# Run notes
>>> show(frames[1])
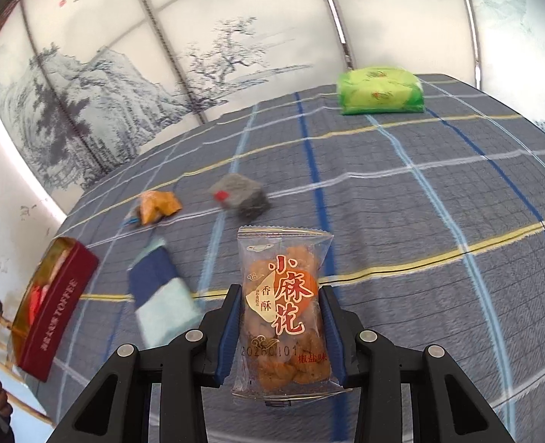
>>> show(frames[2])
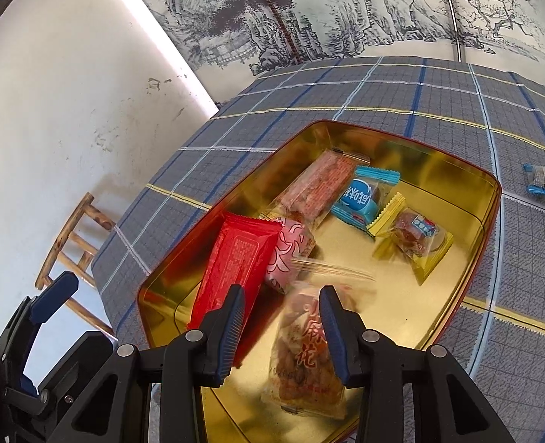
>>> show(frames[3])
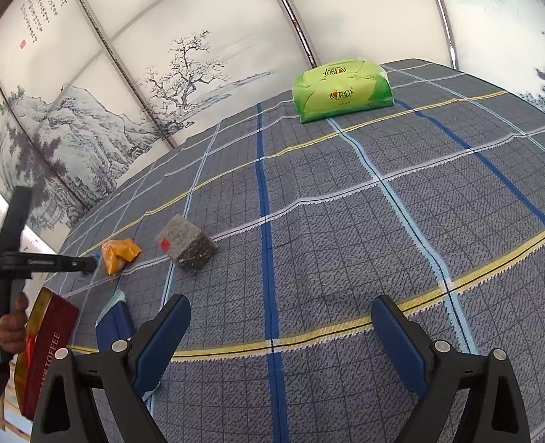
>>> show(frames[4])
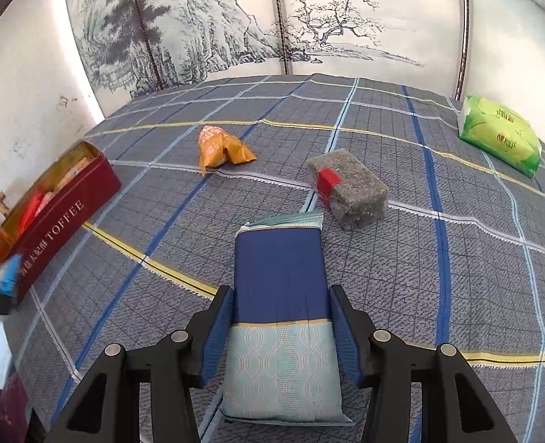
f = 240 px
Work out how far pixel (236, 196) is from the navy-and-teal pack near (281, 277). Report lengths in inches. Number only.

3.9

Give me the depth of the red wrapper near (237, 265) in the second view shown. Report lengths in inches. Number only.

6.5

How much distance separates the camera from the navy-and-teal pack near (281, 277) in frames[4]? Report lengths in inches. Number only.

4.7

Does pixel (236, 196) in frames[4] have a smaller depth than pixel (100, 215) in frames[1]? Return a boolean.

True

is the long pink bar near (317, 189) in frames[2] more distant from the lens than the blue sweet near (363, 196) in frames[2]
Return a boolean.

True

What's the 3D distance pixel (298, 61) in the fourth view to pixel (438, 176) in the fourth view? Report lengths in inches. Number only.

22.5

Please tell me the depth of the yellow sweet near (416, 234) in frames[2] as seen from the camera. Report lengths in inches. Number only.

5.2

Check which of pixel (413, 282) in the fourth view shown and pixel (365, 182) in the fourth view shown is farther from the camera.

pixel (365, 182) in the fourth view shown

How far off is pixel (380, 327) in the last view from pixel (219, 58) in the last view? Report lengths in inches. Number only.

31.8

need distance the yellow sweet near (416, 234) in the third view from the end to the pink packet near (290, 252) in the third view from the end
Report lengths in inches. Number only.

3.5

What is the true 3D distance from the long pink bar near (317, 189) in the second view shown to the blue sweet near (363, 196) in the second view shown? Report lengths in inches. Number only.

1.8

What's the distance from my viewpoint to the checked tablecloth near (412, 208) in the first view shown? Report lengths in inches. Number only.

6.8

